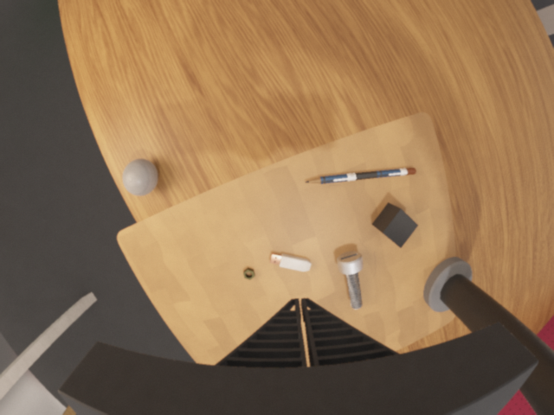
Between the pencil at (363, 175) and the ball at (140, 177), the distance is 243 millimetres.
The distance between the camera and the surface at (284, 130) comes out to 255 millimetres.
Between the cube at (395, 224) and the plug at (291, 262), the distance is 127 millimetres.
Seen from the camera, the nut at (248, 276) lies further off than the ball at (140, 177) by about 64 millimetres.
From the viewpoint of this photo, the bolt at (351, 267) is 259 millimetres away.
The distance between the lens and the pencil at (363, 175) is 259 millimetres.
The plug at (291, 262) lies at roughly 280 millimetres from the camera.
From the viewpoint of this photo, the surface at (301, 28) is 227 millimetres away.
